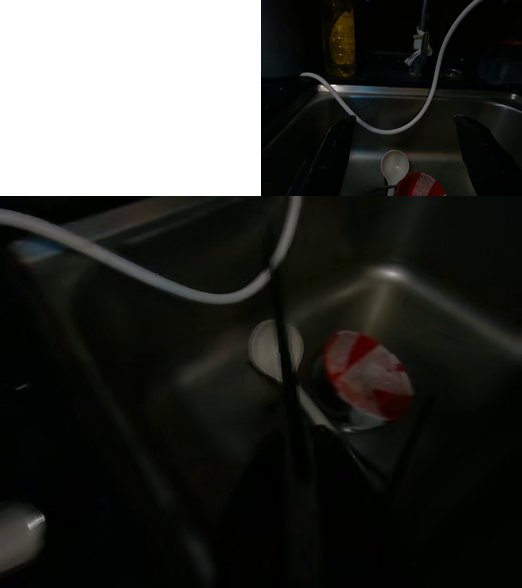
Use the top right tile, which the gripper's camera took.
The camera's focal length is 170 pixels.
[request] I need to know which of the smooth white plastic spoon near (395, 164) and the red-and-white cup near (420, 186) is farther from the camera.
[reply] The smooth white plastic spoon.
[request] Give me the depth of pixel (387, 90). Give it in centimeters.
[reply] Roughly 41.7 cm.
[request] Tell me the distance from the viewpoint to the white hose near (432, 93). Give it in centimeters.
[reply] Roughly 40.6 cm.
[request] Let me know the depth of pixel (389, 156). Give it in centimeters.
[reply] Roughly 44.9 cm.
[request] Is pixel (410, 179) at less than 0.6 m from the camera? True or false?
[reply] True.
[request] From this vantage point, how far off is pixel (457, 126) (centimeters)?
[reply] Roughly 10.2 cm.
